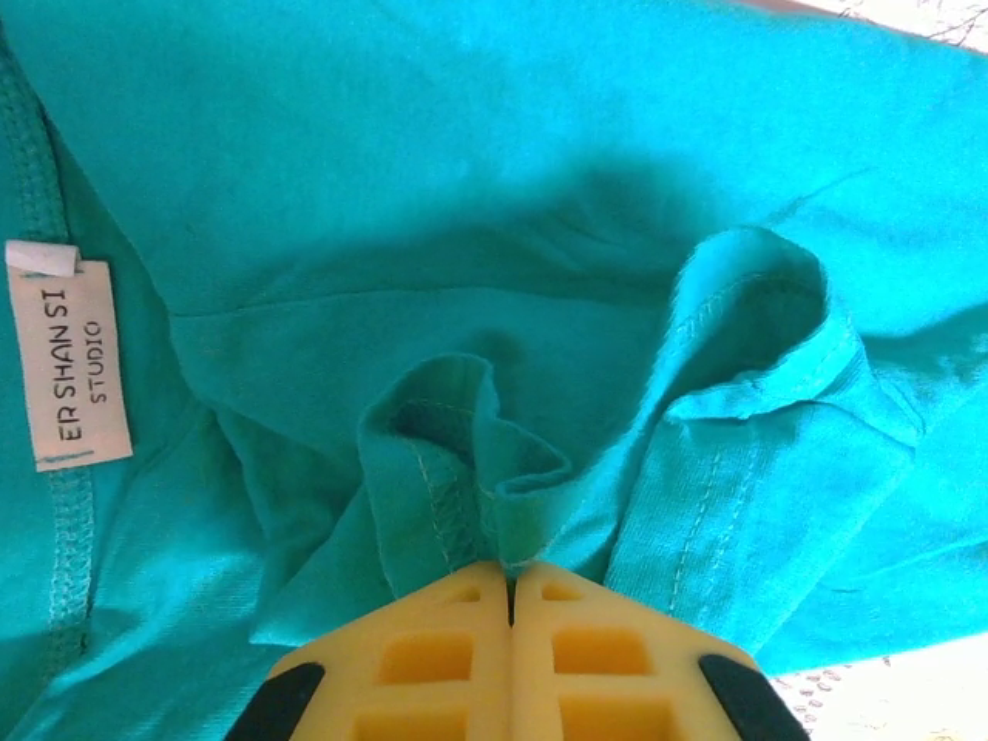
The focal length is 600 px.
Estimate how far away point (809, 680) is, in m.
0.191
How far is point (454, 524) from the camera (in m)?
0.103
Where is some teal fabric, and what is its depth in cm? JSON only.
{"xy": [602, 289], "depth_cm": 15.6}
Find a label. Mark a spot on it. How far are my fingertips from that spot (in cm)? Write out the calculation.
Where the fingertips would meet: pixel (510, 591), depth ≈ 9.4 cm
Label: pixel (64, 312), depth ≈ 11.5 cm
Forward = object depth − fingertip depth = 11.5 − 9.4 = 2.1 cm
Right of the fingertips ≈ -8.6 cm
Down from the fingertips ≈ -4.6 cm
Total distance = √(forward² + right² + down²) = √(2.1² + (-8.6)² + (-4.6)²) = 10.0 cm
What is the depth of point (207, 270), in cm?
12.5
